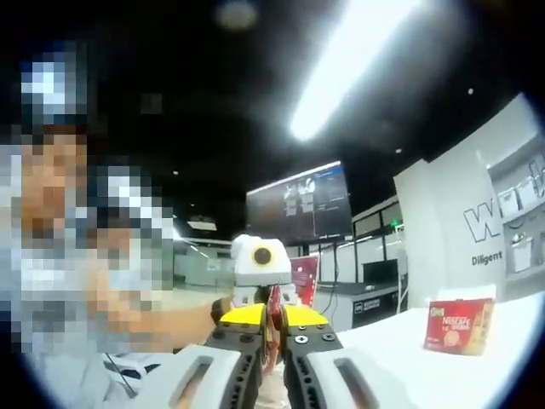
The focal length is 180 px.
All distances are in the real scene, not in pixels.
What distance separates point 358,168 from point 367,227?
1.98 metres

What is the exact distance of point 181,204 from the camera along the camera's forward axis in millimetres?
3822

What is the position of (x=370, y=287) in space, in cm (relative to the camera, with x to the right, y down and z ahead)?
(141.0, 98.4, 223.9)

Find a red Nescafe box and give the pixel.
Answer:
(460, 325)

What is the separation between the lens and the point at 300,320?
0.276 ft

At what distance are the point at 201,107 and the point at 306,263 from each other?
1.90 m

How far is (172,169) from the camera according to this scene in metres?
2.63

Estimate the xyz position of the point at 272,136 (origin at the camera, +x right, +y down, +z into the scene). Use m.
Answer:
(-0.016, -1.027, 2.054)

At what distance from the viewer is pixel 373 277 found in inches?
122.49

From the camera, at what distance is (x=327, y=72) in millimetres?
1014

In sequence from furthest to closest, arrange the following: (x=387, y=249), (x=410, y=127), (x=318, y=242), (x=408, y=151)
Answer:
(x=387, y=249)
(x=408, y=151)
(x=410, y=127)
(x=318, y=242)

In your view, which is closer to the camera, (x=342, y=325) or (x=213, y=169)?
(x=342, y=325)

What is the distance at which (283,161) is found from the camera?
249.0 cm

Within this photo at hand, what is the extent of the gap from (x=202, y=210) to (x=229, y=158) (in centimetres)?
202.9

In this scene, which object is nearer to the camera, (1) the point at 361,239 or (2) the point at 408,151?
(2) the point at 408,151

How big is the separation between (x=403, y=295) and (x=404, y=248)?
2.359ft

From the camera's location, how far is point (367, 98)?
4.378ft

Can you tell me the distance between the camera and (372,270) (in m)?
3.23
